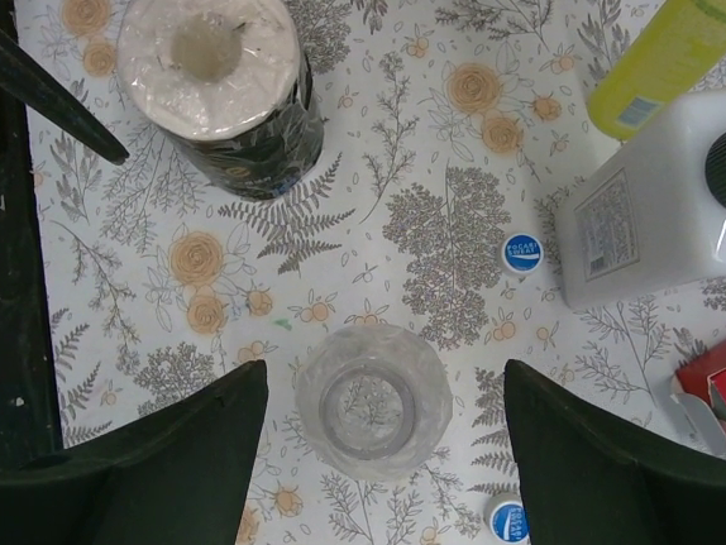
**Question:** If a robot sorting these two by position mixed up its rule and ordered them right-to-left instead of left-to-right, which comes first, the blue-topped bottle cap at (x=521, y=253) or the white bottle at (x=689, y=202)?
**Answer:** The white bottle.

**Question:** If a flash went off at the camera, which object would its light reach first, the white bottle at (x=689, y=202) or the blue-topped bottle cap at (x=521, y=253)?
**Answer:** The white bottle.

**Question:** To tow the blue-topped bottle cap at (x=521, y=253) over to the slim yellow bottle at (x=689, y=32), which way should the robot drag it, right or left?
**Answer:** Right.

**Question:** If something struck the white bottle at (x=689, y=202) on its left as seen in the photo, would the white bottle at (x=689, y=202) move toward the edge or the middle of the frame?
**Answer:** The edge.

**Question:** A scan reads the image's pixels row by row starting from the bottom. Which does it reach first, the white bottle at (x=689, y=202) or the slim yellow bottle at (x=689, y=32)?
**Answer:** The white bottle.

